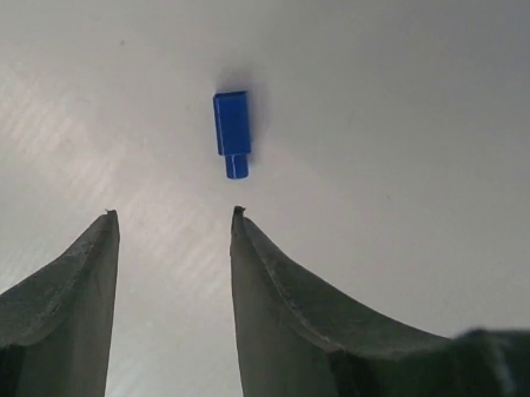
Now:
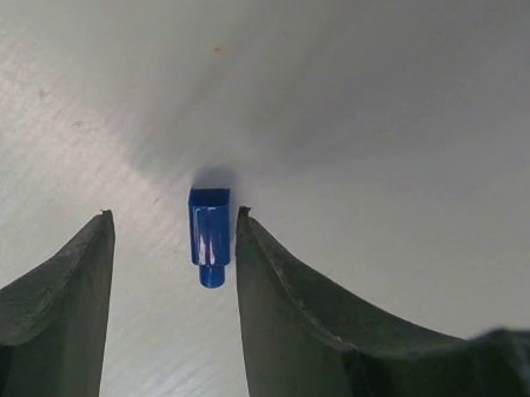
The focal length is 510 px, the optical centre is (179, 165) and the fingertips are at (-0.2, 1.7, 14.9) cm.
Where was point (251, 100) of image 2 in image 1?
[261, 5]
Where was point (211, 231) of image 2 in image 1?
[233, 121]
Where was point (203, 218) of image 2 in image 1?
[225, 109]
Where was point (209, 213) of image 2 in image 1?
[230, 103]
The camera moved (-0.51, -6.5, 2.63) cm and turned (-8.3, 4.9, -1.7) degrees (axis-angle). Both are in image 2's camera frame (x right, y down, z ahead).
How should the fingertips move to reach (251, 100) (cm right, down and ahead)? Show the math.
Match in image 1: (261, 5)
Lens distortion: small
Corrected for the turn = (261, 5) rotated by (8.3, -4.9, 1.7) degrees = (226, -76)
Shift in y = -76 - 100 = -176 px
Pixels from centre = -76 - 165 = -241 px
Depth = (focal length * move down - pixels from centre * move ahead) / shift = (510 * (-6.5) - (-241) * 2.63) / (-176) = (-3315 - (-633.83)) / (-176) = -2681.17 / (-176) = 15.2 cm
Right of the camera = (x - centre x) * depth / focal length = (251 - 179) * 15.2 / 510 = 2.1 cm
Down from the camera = (y - centre y) * depth / focal length = (100 - 165) * 15.2 / 510 = -1.9 cm
Offset = (right, down, depth) - fingertips = (2.1, -1.9, 15.2) - (-0.2, 1.7, 14.9) = (2.3, -3.6, 0.3) cm
Is that point where the fingertips would close? no
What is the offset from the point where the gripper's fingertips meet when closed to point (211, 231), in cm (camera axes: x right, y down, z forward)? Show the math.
Match in image 1: (233, 121)
Lens distortion: small
Corrected for the turn = (233, 121) rotated by (8.3, -4.9, 1.7) degrees = (192, 47)
Shift in y = 47 - 231 = -184 px
Pixels from centre = 47 - 165 = -118 px
Depth = (focal length * move down - pixels from centre * move ahead) / shift = (510 * (-6.5) - (-118) * 2.63) / (-184) = (-3315 - (-310.34)) / (-184) = -3004.66 / (-184) = 16.3 cm
Right of the camera = (x - centre x) * depth / focal length = (211 - 179) * 16.3 / 510 = 1.0 cm
Down from the camera = (y - centre y) * depth / focal length = (231 - 165) * 16.3 / 510 = 2.1 cm
Offset = (right, down, depth) - fingertips = (1.0, 2.1, 16.3) - (-0.2, 1.7, 14.9) = (1.2, 0.4, 1.4) cm
Is that point where the fingertips would close? maybe
